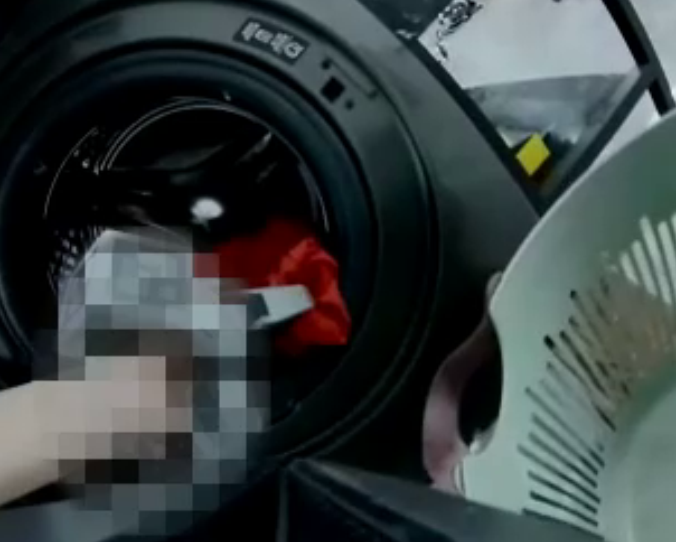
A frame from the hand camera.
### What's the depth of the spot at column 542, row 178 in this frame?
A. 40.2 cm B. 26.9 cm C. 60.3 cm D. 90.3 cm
C

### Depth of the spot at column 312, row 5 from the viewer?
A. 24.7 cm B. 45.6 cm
A

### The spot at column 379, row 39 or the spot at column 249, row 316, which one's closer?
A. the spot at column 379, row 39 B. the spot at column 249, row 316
B

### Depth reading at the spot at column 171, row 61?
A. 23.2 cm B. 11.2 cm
A

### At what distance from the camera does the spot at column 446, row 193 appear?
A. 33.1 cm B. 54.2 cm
A

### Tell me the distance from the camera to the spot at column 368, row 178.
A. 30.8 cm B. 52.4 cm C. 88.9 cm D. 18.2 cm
A

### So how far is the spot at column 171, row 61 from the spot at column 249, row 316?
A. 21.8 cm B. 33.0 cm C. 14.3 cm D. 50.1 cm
A

